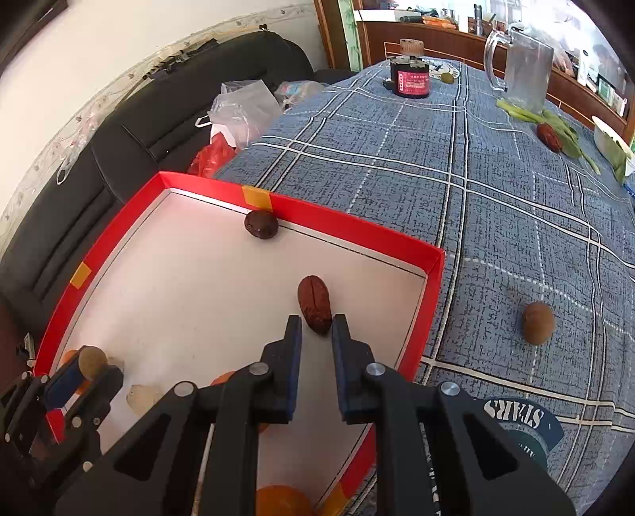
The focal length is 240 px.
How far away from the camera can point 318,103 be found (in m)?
0.275

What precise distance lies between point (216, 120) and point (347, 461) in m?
0.738

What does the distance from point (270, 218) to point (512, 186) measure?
0.211m

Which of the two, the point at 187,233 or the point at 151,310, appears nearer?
the point at 151,310

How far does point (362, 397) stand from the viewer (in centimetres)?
6.9

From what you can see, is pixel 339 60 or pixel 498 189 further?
pixel 339 60

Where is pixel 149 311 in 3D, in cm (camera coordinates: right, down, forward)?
(-12.0, 3.6, 14.6)

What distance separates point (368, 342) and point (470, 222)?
4.51 inches

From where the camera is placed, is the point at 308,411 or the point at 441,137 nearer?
the point at 308,411

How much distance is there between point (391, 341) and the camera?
0.389ft

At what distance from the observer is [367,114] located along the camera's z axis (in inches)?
9.70

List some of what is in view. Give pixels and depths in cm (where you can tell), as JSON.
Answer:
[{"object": "kiwi", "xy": [538, 322]}, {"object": "red date", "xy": [314, 305], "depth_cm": 12.4}]

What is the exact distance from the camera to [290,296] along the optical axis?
140 mm

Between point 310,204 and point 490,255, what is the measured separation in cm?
12.5

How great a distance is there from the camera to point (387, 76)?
1.007 ft

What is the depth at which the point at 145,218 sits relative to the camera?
20.2 centimetres

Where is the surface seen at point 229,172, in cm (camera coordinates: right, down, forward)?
(-8.7, -9.2, 22.6)

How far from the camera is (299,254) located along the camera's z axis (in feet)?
0.506
